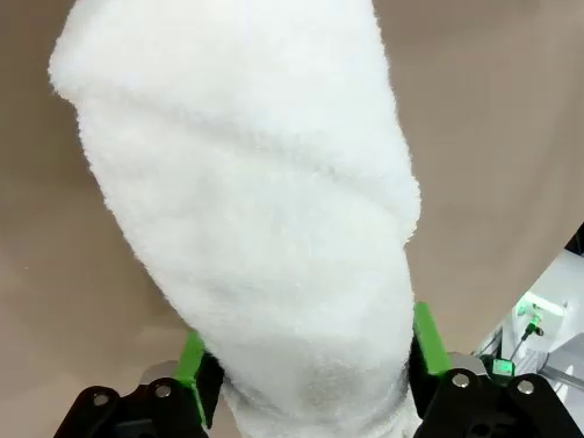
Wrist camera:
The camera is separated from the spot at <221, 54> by 0.076 metres.
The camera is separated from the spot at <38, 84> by 0.116 metres.
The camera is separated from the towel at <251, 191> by 0.088 metres.
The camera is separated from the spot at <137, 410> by 0.093 metres.
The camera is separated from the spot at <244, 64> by 0.077 metres.
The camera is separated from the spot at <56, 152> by 0.124 metres.
